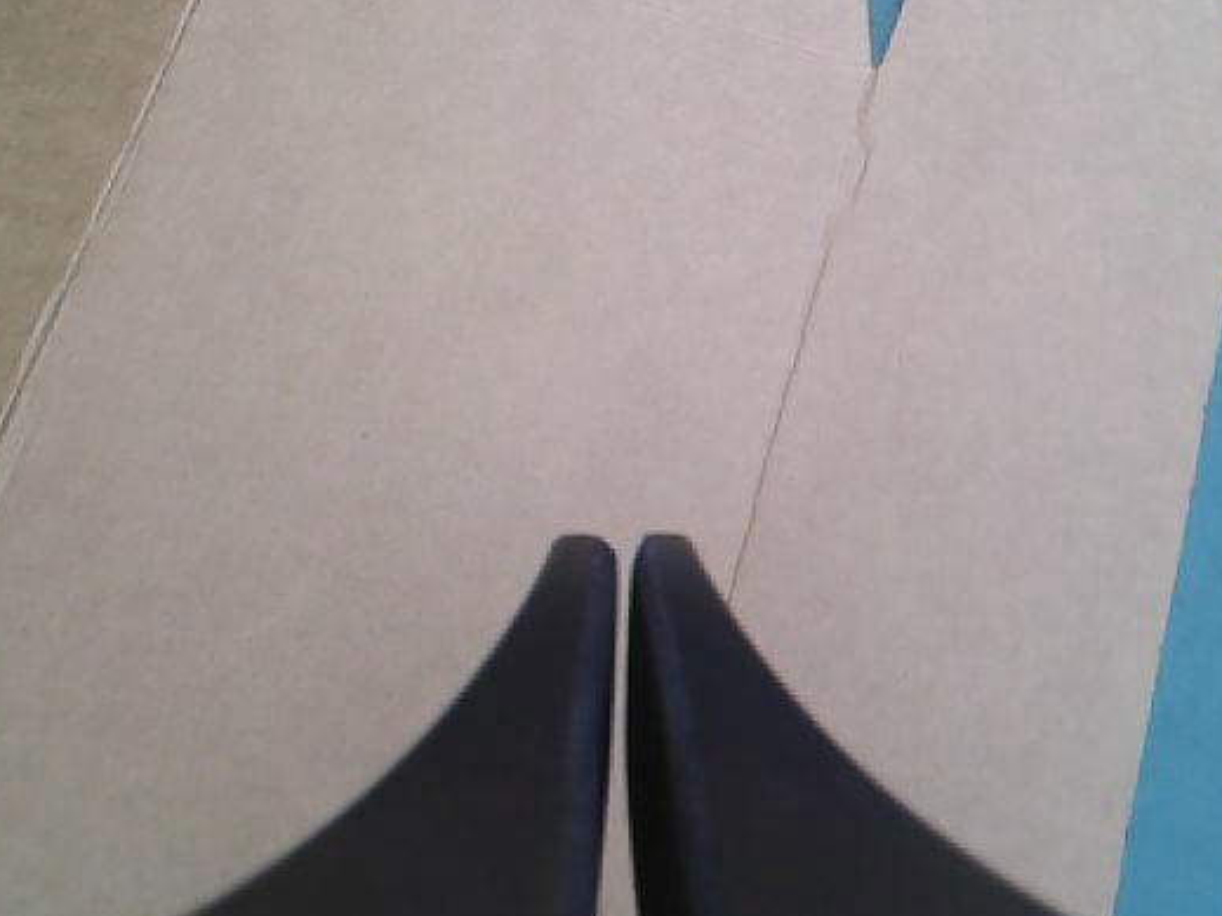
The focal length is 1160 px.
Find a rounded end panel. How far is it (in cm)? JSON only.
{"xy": [1060, 274], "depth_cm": 30.0}
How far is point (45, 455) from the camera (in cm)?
29.6
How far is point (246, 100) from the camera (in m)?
0.320
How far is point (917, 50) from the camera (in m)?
0.317
